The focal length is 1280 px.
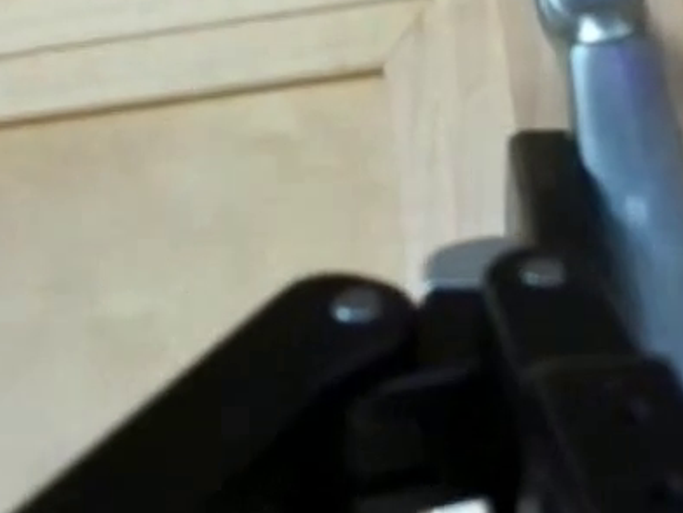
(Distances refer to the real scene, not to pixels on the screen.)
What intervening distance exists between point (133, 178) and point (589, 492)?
12.5 centimetres

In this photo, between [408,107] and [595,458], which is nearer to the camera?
[595,458]

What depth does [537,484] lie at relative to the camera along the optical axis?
4.02 inches

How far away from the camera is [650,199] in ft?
0.503

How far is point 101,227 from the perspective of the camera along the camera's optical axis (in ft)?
0.653

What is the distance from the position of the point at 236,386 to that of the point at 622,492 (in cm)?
3.5

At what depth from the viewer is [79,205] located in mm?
201

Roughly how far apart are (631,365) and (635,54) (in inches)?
2.88

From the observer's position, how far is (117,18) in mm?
204

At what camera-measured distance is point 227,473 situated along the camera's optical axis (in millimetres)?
99

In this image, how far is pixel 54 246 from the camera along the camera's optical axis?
20.0 cm

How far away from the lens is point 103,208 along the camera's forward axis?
20.0cm

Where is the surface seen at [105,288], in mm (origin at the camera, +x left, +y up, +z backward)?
(35, -4, -196)

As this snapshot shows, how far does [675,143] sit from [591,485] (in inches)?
3.11

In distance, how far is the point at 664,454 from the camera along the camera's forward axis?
9.3cm

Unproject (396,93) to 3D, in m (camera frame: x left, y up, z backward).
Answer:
(-0.008, 0.025, -0.194)

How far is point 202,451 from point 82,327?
97 millimetres

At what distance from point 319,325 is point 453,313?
0.058 feet

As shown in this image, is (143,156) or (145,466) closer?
(145,466)

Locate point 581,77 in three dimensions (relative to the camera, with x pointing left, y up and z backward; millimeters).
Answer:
(-32, 24, -166)

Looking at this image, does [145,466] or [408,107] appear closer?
[145,466]
